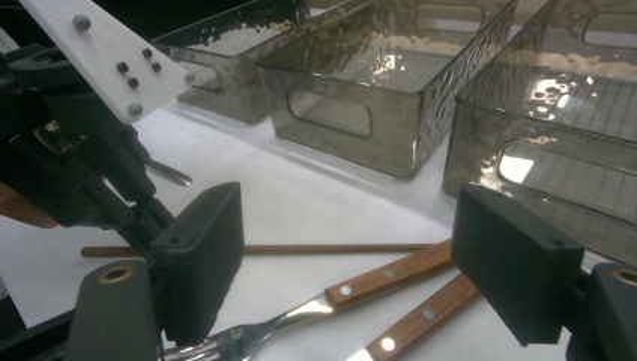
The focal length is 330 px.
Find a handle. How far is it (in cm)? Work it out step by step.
Location: (430, 260)
Edges: (387, 265), (396, 287)
Size in pixels = sqrt((396 - 387)**2 + (287 - 265)**2) = 24 px
Physical size ~ 1.3 cm
Distance from the camera = focal length * physical size / size in pixels = 330 * 1.3 / 24 = 17.9 cm
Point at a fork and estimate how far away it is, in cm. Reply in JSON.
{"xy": [233, 345], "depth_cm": 17.5}
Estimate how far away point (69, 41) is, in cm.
12.8
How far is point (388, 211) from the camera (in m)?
0.24
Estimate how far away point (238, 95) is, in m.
0.34
